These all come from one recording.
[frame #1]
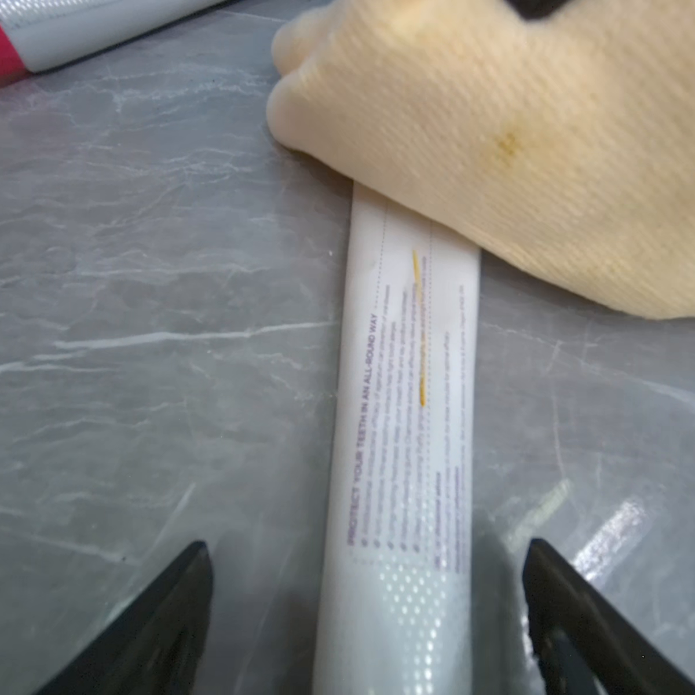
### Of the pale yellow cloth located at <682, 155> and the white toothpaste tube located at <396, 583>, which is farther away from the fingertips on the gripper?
The pale yellow cloth.

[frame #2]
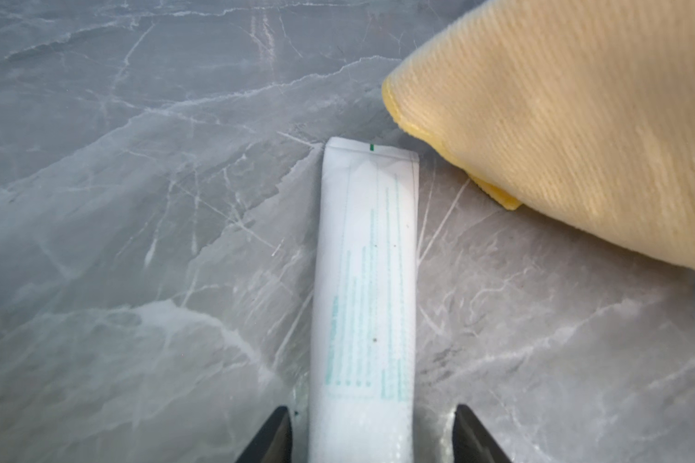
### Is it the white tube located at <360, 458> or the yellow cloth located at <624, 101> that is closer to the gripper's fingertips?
The white tube.

